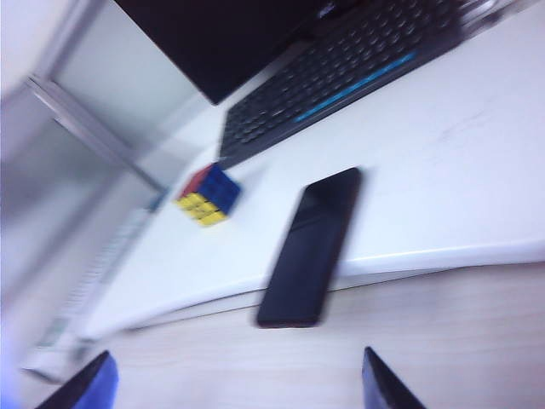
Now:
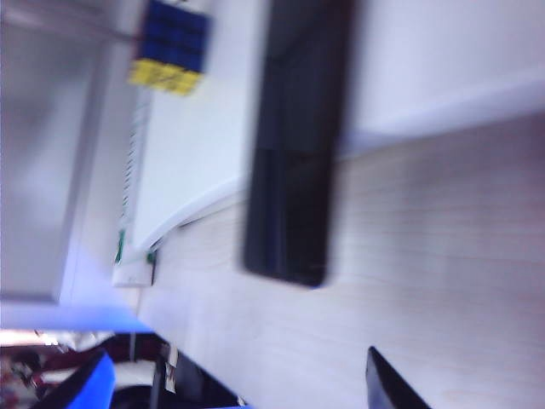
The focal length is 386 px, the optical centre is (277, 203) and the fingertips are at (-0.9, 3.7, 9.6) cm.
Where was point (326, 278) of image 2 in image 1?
[319, 322]
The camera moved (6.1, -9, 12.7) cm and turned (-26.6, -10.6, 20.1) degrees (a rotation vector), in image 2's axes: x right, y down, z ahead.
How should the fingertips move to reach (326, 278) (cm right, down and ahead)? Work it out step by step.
Match in image 1: (319, 322)
Lens distortion: small
Corrected for the turn = (319, 322) rotated by (26.6, 10.6, -20.1) degrees = (399, 108)
Disparity in y = 108 − 278 = -170 px
Pixels from centre = 108 − 203 = -95 px
Depth = (focal length × move down − pixels from centre × move ahead) / disparity = (386 × (-9) − (-95) × 12.7) / (-170) = (-3474 − (-1206.5)) / (-170) = -2267.5 / (-170) = 13.3 cm
Right of the camera = (x − centre x) × depth / focal length = (326 − 277) × 13.3 / 386 = 1.7 cm
Down from the camera = (y − centre y) × depth / focal length = (278 − 203) × 13.3 / 386 = 2.6 cm
From the fingertips = (right, down, depth) − fingertips = (1.7, 2.6, 13.3) − (-0.9, 3.7, 9.6) = (2.6, -1.1, 3.7) cm
Between the fingers? no
